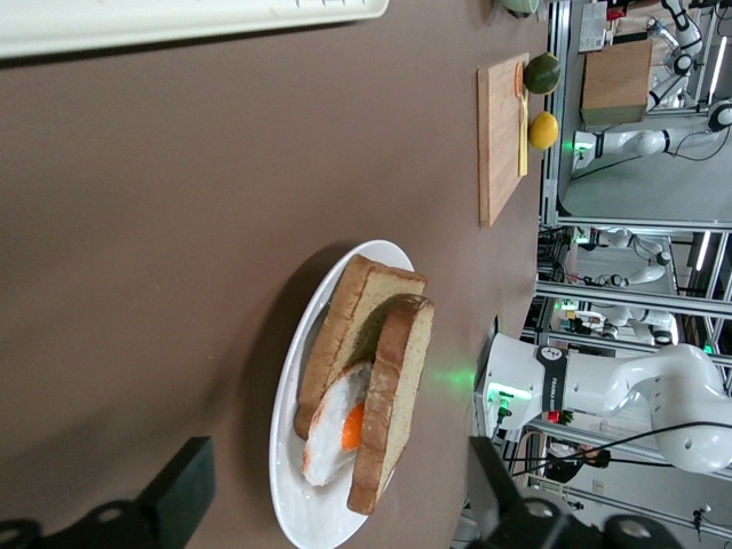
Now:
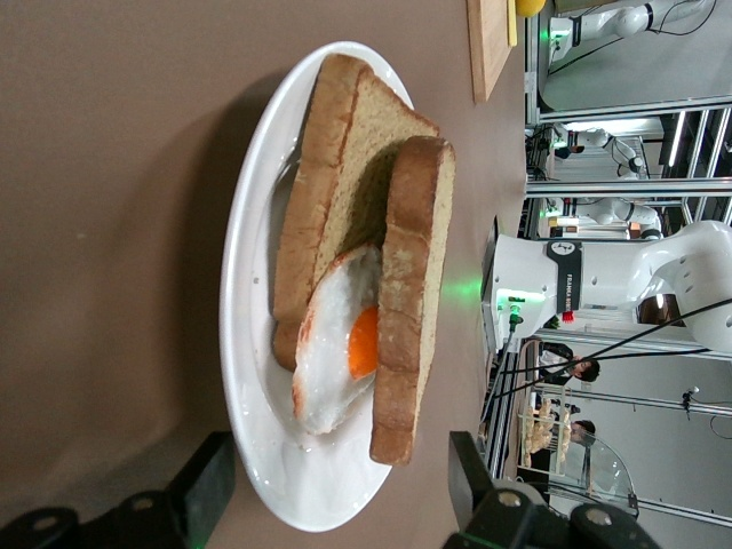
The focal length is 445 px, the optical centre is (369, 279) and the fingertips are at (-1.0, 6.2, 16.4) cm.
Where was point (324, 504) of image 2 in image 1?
[312, 536]
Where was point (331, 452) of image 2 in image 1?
[322, 500]
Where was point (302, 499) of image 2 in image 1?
[299, 526]
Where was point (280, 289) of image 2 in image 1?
[305, 387]
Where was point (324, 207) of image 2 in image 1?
[338, 342]
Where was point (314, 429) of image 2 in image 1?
[313, 481]
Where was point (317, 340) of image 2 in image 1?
[323, 422]
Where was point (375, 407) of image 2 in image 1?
[354, 472]
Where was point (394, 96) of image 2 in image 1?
[392, 272]
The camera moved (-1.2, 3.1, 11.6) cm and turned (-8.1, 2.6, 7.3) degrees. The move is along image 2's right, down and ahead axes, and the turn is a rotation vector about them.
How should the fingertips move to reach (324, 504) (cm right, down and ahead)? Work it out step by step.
Match in image 1: (312, 536)
Lens distortion: small
Corrected for the turn = (312, 536) rotated by (8.1, -2.6, -7.3) degrees = (323, 465)
Disparity in y = 465 − 504 = -39 px
Pixels from centre = 465 − 279 = 186 px
Depth = (focal length × move down − pixels from centre × move ahead) ÷ disparity = (445 × 3.1 − 186 × 11.6) ÷ (-39) = (1379.5 − 2157.6) ÷ (-39) = -778.1 ÷ (-39) = 20.0 cm
Right of the camera = (x − centre x) × depth ÷ focal length = (324 − 369) × 20.0 ÷ 445 = -2.0 cm
Down from the camera = (y − centre y) × depth ÷ focal length = (504 − 279) × 20.0 ÷ 445 = 10.1 cm
From the fingertips = (right, down, depth) − fingertips = (-2.0, 10.1, 20.0) − (-1.0, 6.2, 16.4) = (-1.0, 3.9, 3.6) cm
Would the fingertips close on that exact spot? no
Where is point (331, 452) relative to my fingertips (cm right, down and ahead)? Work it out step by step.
Match in image 1: (322, 500)
Lens distortion: small, but the shift is too small to rely on once the turn is undone
Estimated depth ≈ 22.2 cm
Right of the camera = (x − centre x) × depth ÷ focal length = (331 − 369) × 22.2 ÷ 445 = -1.9 cm
Down from the camera = (y − centre y) × depth ÷ focal length = (452 − 279) × 22.2 ÷ 445 = 8.6 cm
From the fingertips = (right, down, depth) − fingertips = (-1.9, 8.6, 22.2) − (-1.0, 6.2, 16.4) = (-0.9, 2.4, 5.8) cm
Would the fingertips close on that exact spot? no
